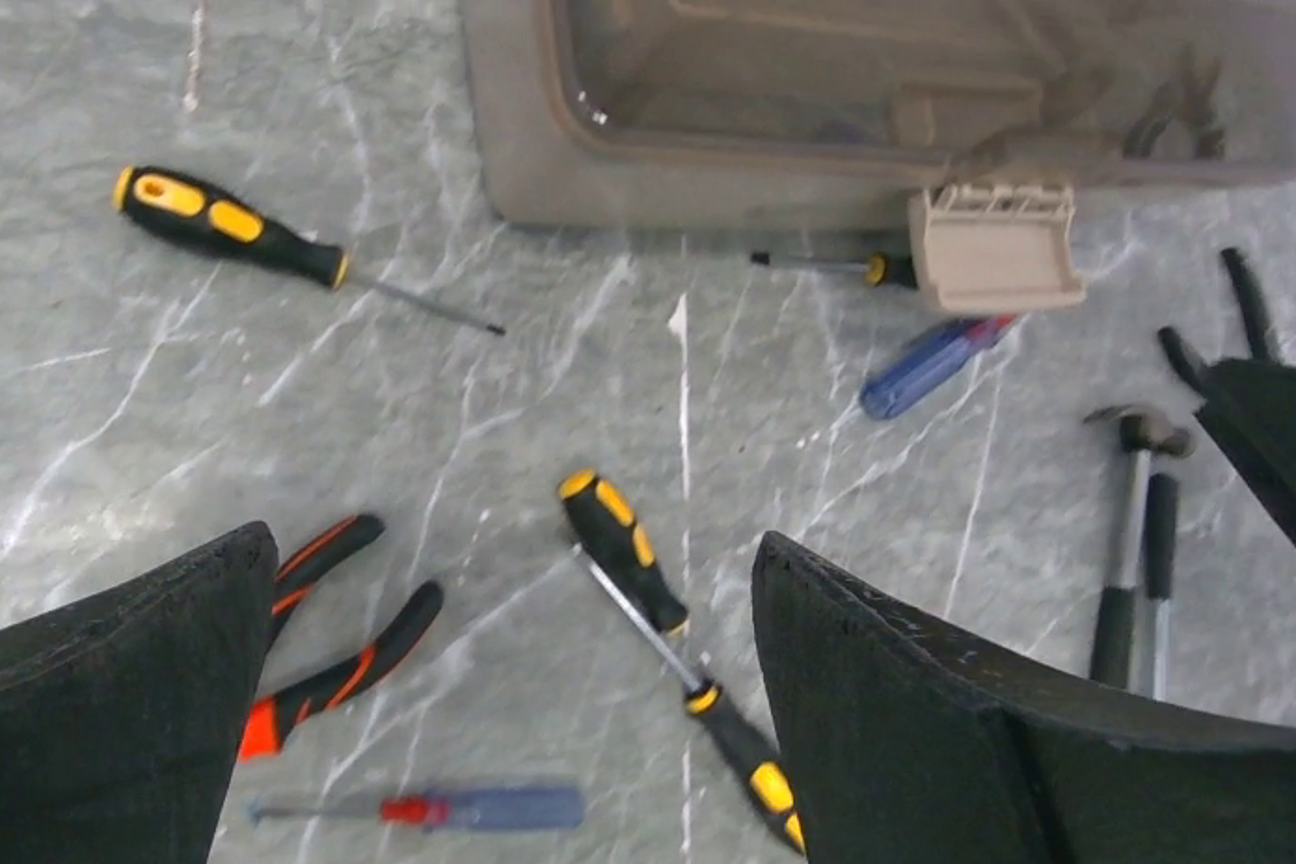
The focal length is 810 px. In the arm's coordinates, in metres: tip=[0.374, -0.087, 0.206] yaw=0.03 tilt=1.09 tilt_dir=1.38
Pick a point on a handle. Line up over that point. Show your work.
Handle: pixel (609, 531)
Where the gripper would land: (350, 557)
Gap right in the picture: about 0.106 m
Gap up in the picture: about 0.013 m
Picture right, in the arm's axes = (cos(yaw), sin(yaw)) = (cos(0.03), sin(0.03)) = (1.000, 0.030)
Picture up, in the arm's axes = (-sin(yaw), cos(yaw)) = (-0.030, 1.000)
Move = gap right * picture right + gap up * picture up = 0.106 * (1.000, 0.030) + 0.013 * (-0.030, 1.000) = (0.106, 0.016) m
Goal = tip + move = (0.374, -0.087) + (0.106, 0.016) = (0.480, -0.071) m
Distance to move = sqrt(0.106^2 + 0.016^2) = 0.107 m
Already lined up (within 0.02 m)? 0.107 >= 0.02, so no
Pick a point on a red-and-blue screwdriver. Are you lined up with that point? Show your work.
Red-and-blue screwdriver: pixel (533, 807)
Where the gripper would land: (350, 557)
Gap right in the picture: about 0.082 m
Gap up in the picture: about -0.103 m
Picture right, in the arm's axes = (cos(yaw), sin(yaw)) = (cos(0.03), sin(0.03)) = (1.000, 0.030)
Picture up, in the arm's axes = (-sin(yaw), cos(yaw)) = (-0.030, 1.000)
Move = gap right * picture right + gap up * picture up = 0.082 * (1.000, 0.030) + (-0.103) * (-0.030, 1.000) = (0.085, -0.101) m
Goal = tip + move = (0.374, -0.087) + (0.085, -0.101) = (0.459, -0.188) m
Distance to move = sqrt(0.085^2 + (-0.101)^2) = 0.132 m
Lined up (within 0.02 m)? 0.132 >= 0.02, so no
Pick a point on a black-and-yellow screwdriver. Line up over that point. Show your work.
Black-and-yellow screwdriver: pixel (172, 202)
Where the gripper would land: (350, 557)
Gap right in the picture: about -0.073 m
Gap up in the picture: about 0.124 m
Picture right, in the arm's axes = (cos(yaw), sin(yaw)) = (cos(0.03), sin(0.03)) = (1.000, 0.030)
Picture up, in the arm's axes = (-sin(yaw), cos(yaw)) = (-0.030, 1.000)
Move = gap right * picture right + gap up * picture up = -0.073 * (1.000, 0.030) + 0.124 * (-0.030, 1.000) = (-0.077, 0.122) m
Goal = tip + move = (0.374, -0.087) + (-0.077, 0.122) = (0.297, 0.035) m
Distance to move = sqrt((-0.077)^2 + 0.122^2) = 0.144 m
Already lined up (within 0.02 m)? 0.144 >= 0.02, so no
